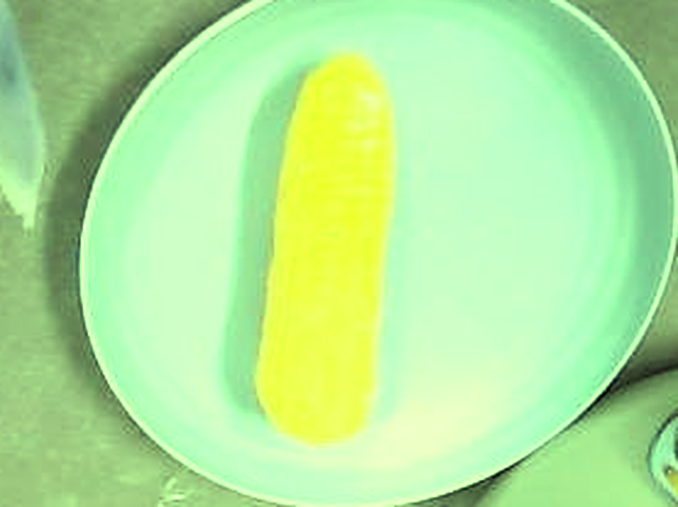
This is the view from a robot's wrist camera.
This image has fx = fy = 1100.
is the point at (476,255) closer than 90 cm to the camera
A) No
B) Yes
B)

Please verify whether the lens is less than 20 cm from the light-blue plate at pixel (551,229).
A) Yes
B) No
B)

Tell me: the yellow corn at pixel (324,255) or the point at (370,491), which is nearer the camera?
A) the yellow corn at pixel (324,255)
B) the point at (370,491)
A)

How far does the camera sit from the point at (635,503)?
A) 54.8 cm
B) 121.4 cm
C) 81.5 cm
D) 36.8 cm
D)

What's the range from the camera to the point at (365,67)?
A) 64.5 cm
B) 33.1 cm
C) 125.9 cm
B)

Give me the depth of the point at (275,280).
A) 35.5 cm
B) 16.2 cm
A)

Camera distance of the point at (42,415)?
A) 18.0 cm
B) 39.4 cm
B)

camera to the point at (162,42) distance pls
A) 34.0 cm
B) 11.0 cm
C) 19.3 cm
A)

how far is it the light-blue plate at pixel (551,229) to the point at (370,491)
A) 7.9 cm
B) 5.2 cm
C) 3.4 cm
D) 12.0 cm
D)

